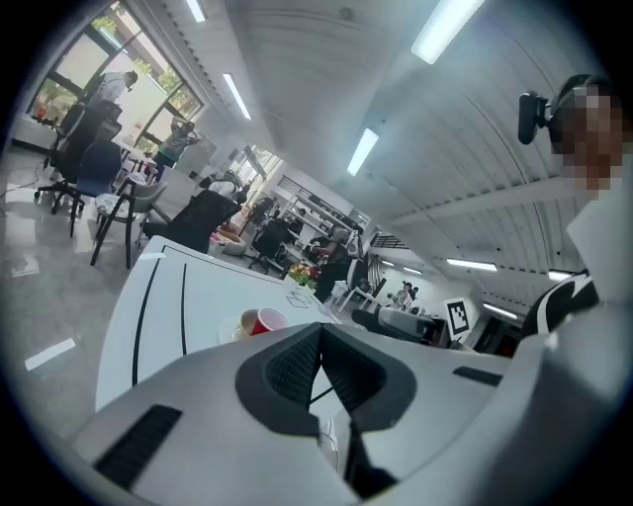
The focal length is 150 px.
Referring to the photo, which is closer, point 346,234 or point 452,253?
point 346,234

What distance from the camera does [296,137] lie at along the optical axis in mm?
2866

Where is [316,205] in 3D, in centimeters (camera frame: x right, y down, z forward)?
(-4.6, -118.3, 355.0)

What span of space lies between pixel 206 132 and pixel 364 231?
5.17m

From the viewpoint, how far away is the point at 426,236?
3.34 metres

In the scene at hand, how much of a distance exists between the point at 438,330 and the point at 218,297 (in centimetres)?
47.9

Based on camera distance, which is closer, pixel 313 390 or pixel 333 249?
pixel 313 390

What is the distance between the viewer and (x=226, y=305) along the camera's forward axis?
345 millimetres

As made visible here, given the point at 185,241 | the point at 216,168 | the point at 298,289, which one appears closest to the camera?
the point at 298,289

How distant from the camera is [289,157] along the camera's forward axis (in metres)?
3.87

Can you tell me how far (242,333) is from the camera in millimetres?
255

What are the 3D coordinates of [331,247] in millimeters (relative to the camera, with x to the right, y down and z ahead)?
(181, -80, 2075)

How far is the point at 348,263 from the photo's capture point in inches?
78.80

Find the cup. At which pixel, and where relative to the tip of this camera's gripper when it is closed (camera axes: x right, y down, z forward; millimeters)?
[262,321], offset (-116, 78, 152)

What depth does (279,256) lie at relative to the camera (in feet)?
10.54

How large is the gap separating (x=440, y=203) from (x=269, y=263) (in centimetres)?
357.3

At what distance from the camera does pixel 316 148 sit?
2.92 meters

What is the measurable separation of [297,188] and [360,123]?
380.3 centimetres
